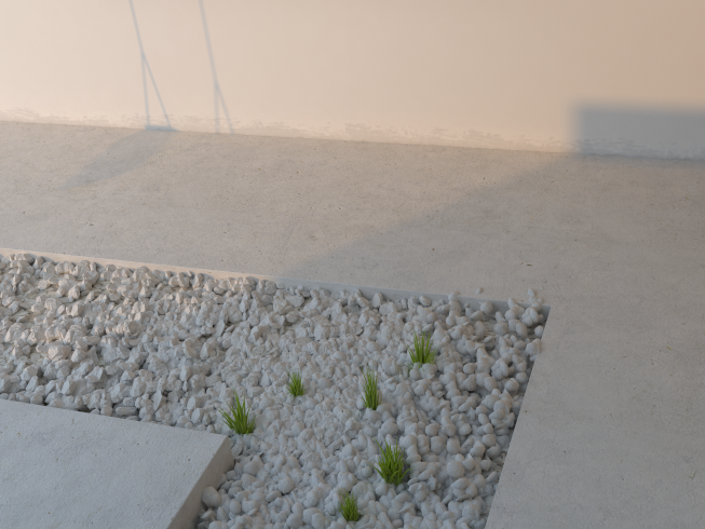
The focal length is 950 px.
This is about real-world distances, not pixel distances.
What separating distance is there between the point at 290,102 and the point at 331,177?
48 cm

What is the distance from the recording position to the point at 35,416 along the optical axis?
2.62 metres

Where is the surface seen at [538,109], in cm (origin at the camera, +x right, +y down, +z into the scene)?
(73, -61, 376)

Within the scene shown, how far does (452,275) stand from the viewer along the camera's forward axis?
313cm

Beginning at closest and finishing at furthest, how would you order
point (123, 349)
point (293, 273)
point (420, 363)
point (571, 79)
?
1. point (420, 363)
2. point (123, 349)
3. point (293, 273)
4. point (571, 79)

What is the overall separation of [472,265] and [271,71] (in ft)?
4.66

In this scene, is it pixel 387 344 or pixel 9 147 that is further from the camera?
pixel 9 147

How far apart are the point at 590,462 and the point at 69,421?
4.53ft

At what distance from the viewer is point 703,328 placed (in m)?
2.75

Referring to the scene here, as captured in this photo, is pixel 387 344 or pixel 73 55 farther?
pixel 73 55

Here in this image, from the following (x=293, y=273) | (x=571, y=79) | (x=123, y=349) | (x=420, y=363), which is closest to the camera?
(x=420, y=363)

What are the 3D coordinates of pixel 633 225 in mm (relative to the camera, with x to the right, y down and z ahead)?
(972, -136, 3289)

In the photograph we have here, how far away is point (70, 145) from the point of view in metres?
4.37

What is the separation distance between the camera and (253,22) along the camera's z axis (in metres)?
3.98

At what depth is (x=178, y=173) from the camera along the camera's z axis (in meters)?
4.01

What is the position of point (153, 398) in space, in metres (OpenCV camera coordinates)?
(-0.57, 0.39, 2.73)

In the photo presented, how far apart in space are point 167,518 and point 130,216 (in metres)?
1.73

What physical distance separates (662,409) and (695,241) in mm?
889

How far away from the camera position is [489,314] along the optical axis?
3.01 meters

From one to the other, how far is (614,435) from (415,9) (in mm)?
1978

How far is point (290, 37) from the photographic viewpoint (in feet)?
13.0

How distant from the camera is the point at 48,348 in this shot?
3.01 metres

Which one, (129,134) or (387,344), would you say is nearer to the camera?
(387,344)
